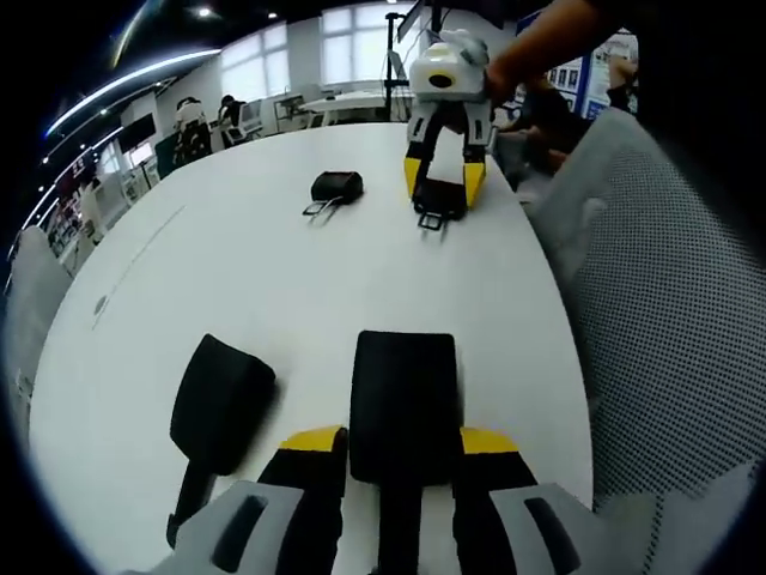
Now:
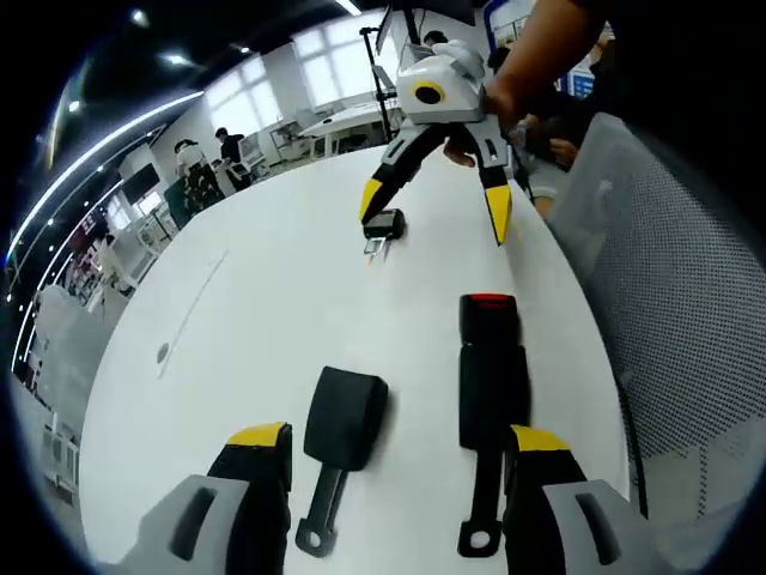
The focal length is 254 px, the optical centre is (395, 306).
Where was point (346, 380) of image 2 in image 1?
[224, 355]
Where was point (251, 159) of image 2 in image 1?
[249, 126]
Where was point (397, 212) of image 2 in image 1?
[355, 176]
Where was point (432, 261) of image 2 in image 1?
[379, 233]
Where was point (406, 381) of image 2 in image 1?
[303, 372]
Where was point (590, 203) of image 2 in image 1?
[586, 199]
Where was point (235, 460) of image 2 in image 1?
on the gripper
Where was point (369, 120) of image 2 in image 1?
[373, 104]
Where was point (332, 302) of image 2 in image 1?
[254, 264]
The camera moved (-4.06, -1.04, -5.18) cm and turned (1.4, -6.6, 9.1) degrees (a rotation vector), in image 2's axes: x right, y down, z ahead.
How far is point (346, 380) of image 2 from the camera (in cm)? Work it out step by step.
Same point in image 1: (224, 355)
Lens distortion: too large to triangulate
Depth ≈ 17.7 cm
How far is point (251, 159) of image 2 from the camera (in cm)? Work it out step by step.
Same point in image 1: (249, 126)
Lens distortion: too large to triangulate
Depth ≈ 279.2 cm
